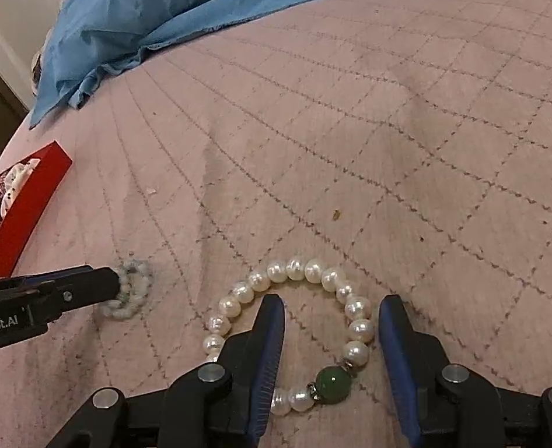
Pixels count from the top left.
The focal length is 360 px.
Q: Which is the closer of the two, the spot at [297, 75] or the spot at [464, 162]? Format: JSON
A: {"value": "spot at [464, 162]"}
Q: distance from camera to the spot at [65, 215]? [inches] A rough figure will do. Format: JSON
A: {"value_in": 12}
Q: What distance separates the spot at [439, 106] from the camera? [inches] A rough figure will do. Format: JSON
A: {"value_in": 7}
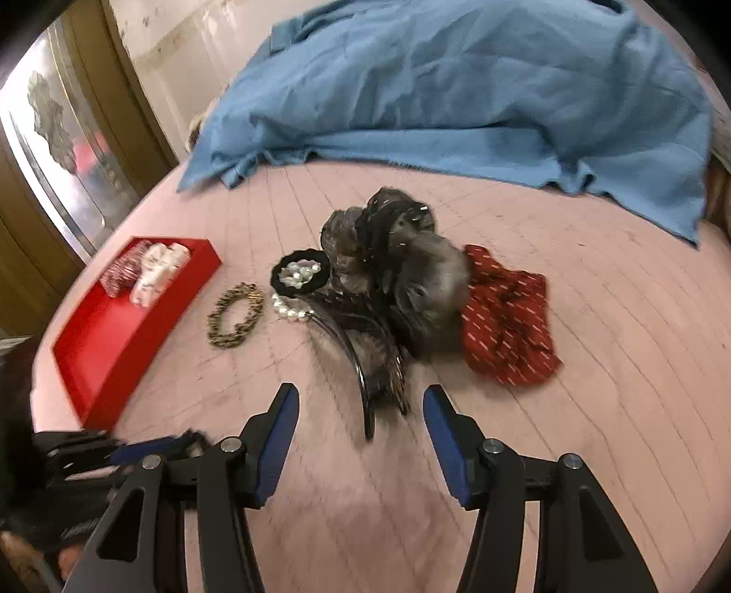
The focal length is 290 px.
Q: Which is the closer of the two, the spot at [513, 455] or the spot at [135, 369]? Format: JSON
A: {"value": "spot at [513, 455]"}
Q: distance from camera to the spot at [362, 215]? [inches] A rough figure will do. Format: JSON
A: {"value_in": 6}
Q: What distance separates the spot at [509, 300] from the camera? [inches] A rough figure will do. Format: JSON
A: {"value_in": 6}
